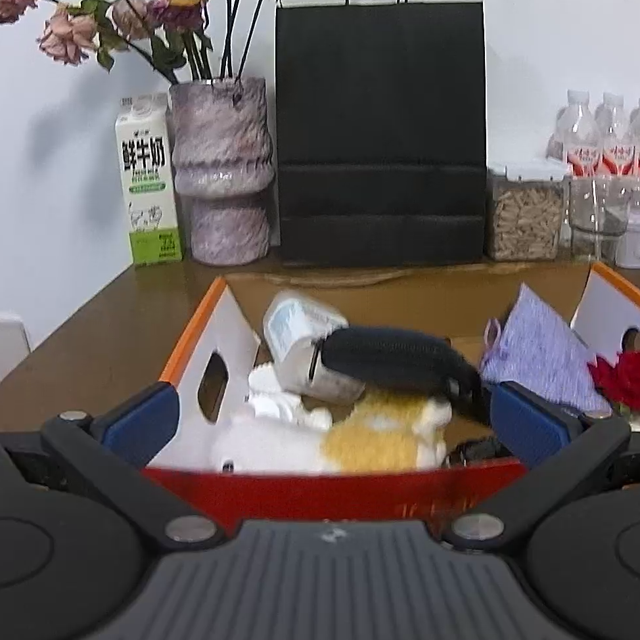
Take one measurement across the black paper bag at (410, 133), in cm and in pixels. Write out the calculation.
Actual size ≈ 25.9 cm
Edge pixels: (277, 137), (486, 132)
Size in pixels = √((486 − 277)² + (137 − 132)²) = 209 px
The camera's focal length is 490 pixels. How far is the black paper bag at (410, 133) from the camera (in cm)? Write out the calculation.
Depth = focal length × actual size / size in pixels = 490 × 25.9 / 209 = 60.7 cm
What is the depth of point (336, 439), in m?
0.234
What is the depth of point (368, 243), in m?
0.626
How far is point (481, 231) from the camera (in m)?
0.606
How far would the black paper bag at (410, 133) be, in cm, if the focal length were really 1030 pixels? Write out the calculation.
Depth = focal length × actual size / size in pixels = 1030 × 25.9 / 209 = 127.6 cm
